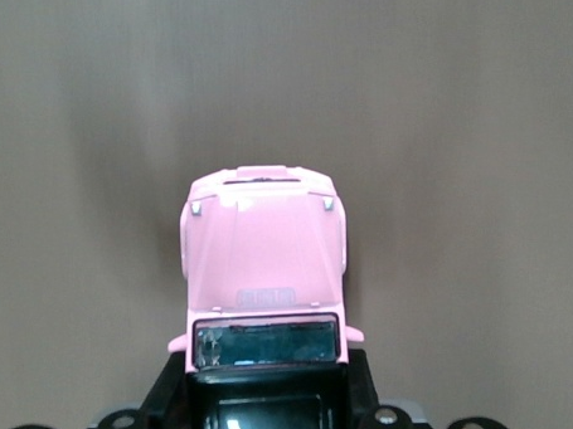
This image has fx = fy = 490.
<question>Locate the jeep with one point. Answer missing if you can't see it.</question>
<answer>(263, 250)</answer>
<question>is the spot at pixel (513, 86) closer than 0.2 m to the camera
Reply YES or NO.</question>
<answer>YES</answer>
<question>What's the camera's distance to the spot at pixel (296, 306)?</question>
<answer>approximately 0.143 m</answer>
